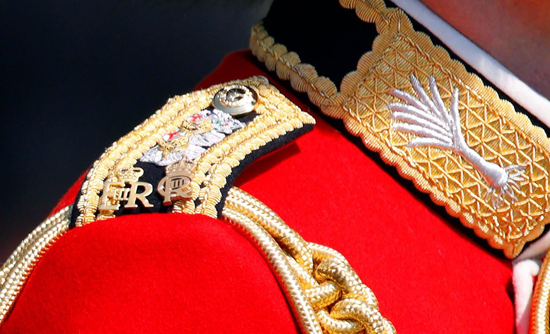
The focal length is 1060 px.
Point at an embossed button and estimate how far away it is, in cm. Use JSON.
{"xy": [235, 100], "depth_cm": 43.6}
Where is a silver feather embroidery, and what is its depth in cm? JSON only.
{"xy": [450, 136], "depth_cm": 42.9}
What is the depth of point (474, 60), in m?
0.428
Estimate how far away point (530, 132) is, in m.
0.423
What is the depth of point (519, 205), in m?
0.431
